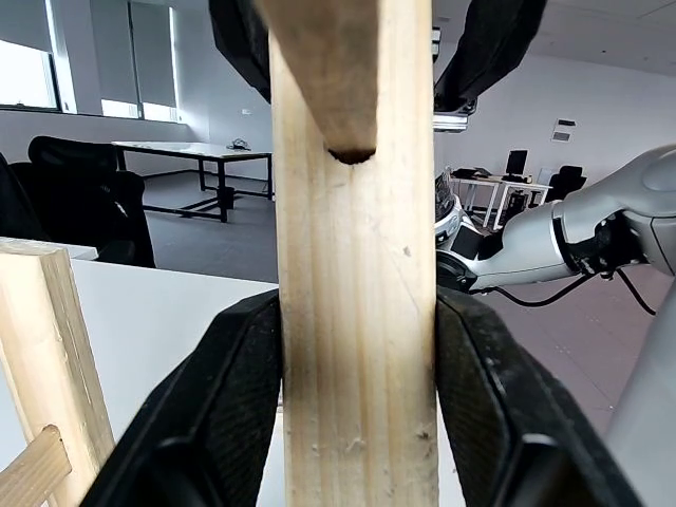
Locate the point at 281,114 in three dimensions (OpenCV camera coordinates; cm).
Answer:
(-1.6, -3.9, 7.8)

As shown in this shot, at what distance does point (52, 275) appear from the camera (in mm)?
154

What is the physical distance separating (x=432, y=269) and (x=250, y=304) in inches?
1.84

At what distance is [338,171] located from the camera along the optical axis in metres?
0.08

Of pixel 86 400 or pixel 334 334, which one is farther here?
pixel 86 400

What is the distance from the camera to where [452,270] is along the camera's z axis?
0.33 m

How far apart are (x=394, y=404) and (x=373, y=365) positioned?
1.1 cm

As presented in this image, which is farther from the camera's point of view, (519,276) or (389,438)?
(519,276)

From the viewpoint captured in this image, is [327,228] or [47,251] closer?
[327,228]

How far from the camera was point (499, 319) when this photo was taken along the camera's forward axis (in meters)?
0.07

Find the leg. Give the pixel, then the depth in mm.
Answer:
[354, 318], 80 mm

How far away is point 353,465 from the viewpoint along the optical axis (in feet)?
0.28

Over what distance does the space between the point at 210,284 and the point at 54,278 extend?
19.31 inches

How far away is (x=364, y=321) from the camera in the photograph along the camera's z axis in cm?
8.0

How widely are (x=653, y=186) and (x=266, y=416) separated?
0.32 m

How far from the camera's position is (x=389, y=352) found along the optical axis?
0.264ft

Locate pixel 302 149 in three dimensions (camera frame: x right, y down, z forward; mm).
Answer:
(-11, -31, 78)

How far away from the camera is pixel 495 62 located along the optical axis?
0.309 ft
